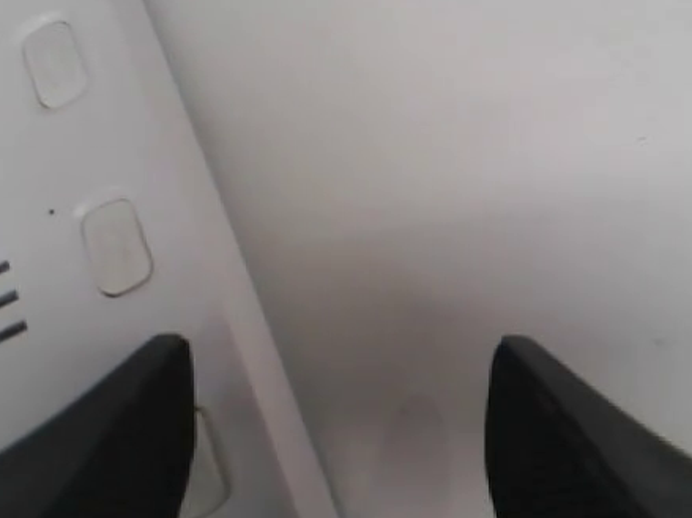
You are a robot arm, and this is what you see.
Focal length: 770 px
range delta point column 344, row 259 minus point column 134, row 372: 6.2 centimeters
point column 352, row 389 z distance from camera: 15.9 centimeters
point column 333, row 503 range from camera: 15.4 centimeters
